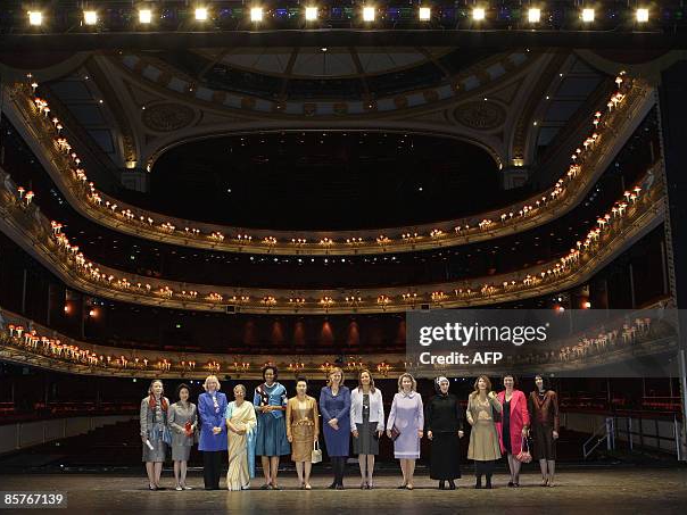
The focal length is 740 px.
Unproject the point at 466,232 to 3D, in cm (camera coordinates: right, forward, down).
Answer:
(662, 3956, -134)

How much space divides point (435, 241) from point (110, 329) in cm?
1780

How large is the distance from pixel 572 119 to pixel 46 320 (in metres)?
25.4

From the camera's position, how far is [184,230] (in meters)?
39.9

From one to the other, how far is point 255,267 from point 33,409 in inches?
676

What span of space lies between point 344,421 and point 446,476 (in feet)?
6.41

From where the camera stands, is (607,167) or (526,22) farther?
(607,167)

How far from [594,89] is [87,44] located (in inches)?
1047

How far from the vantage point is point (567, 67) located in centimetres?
3400

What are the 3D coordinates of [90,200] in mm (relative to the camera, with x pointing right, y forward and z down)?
(-11340, 33062, -2548)

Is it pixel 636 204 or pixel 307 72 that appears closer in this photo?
pixel 636 204

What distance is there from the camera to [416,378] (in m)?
39.1

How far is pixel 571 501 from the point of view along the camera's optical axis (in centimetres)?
1041

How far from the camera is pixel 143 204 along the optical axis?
38375 mm

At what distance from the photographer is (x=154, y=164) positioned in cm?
4269

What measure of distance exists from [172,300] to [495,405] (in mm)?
27877

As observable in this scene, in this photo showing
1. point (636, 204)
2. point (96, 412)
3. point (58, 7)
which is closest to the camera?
point (58, 7)

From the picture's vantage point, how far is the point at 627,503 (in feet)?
33.7

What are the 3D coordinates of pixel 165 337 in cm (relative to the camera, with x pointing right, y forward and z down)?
(-962, 3987, 430)

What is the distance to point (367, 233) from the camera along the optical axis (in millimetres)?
42938

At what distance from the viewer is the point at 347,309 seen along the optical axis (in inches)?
1628

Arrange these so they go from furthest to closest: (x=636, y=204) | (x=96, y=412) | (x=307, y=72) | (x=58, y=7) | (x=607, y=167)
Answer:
(x=307, y=72)
(x=96, y=412)
(x=607, y=167)
(x=636, y=204)
(x=58, y=7)

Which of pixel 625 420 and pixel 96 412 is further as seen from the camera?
pixel 96 412
